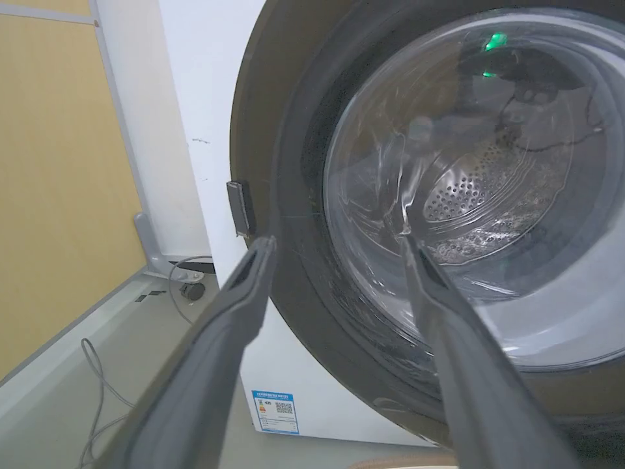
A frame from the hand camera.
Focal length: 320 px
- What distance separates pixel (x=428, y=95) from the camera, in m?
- It's 0.311 m away.
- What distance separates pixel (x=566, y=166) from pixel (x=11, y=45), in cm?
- About 98.1 cm apart.
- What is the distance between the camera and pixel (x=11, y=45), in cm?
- The depth is 63.9 cm.
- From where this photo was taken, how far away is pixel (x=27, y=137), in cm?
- About 69.7 cm.
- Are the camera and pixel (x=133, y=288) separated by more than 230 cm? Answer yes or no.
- no
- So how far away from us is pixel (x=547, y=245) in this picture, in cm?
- It's about 34.6 cm away.
